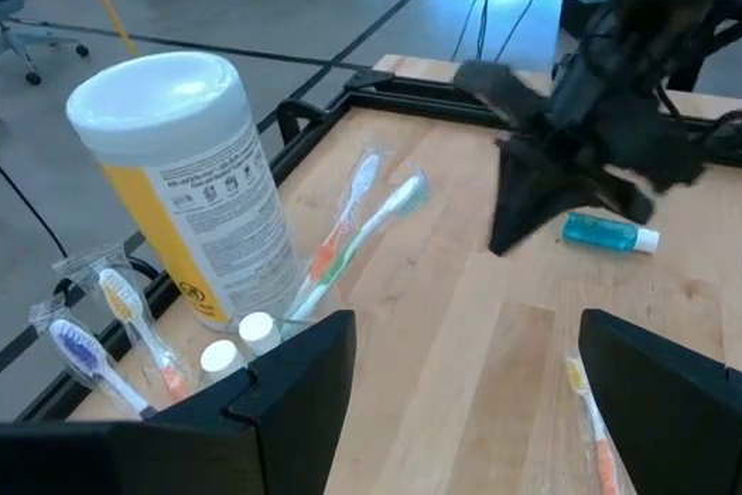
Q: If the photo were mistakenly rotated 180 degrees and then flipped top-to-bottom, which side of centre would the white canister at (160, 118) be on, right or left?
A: right
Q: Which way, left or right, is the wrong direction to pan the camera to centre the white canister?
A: right
